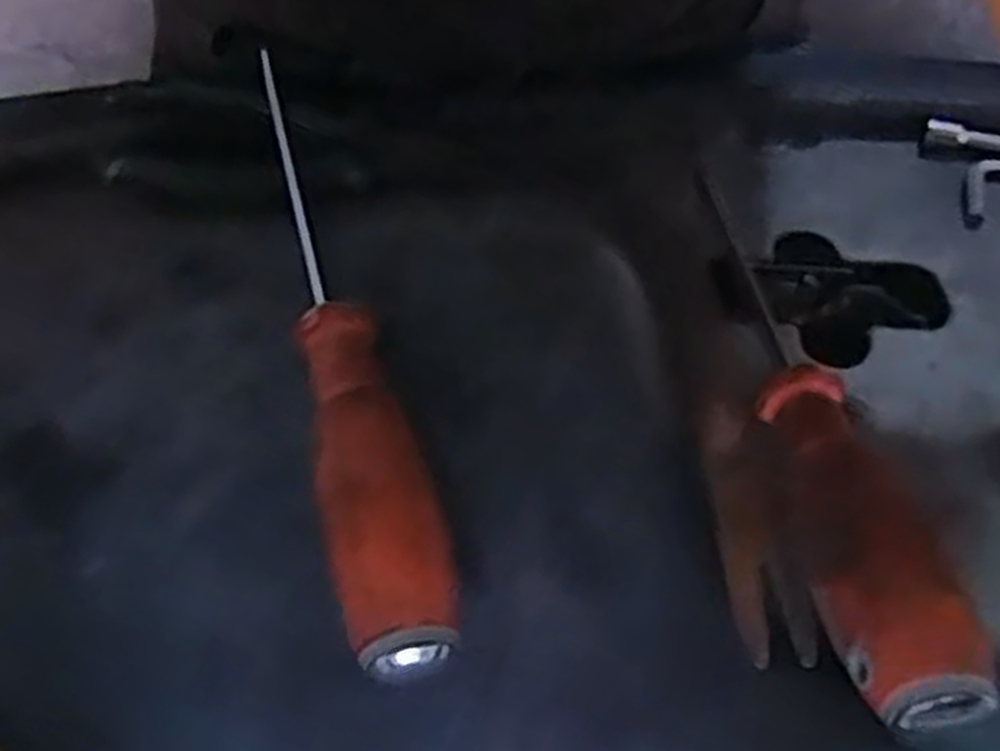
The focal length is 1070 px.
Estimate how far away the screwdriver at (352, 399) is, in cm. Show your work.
Opposite edges: (268, 48), (397, 686)
Physical size parallel to the image plane ~ 20.1 cm
Apparent size = sqrt((397 - 268)**2 + (686 - 48)**2) = 651 px
Depth = focal length * physical size / apparent size = 1070 * 20.1 / 651 = 33.0 cm
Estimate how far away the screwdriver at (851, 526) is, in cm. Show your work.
Opposite edges: (772, 372), (950, 728)
Physical size parallel to the image plane ~ 12.3 cm
Apparent size = sqrt((950 - 772)**2 + (728 - 372)**2) = 398 px
Depth = focal length * physical size / apparent size = 1070 * 12.3 / 398 = 33.1 cm
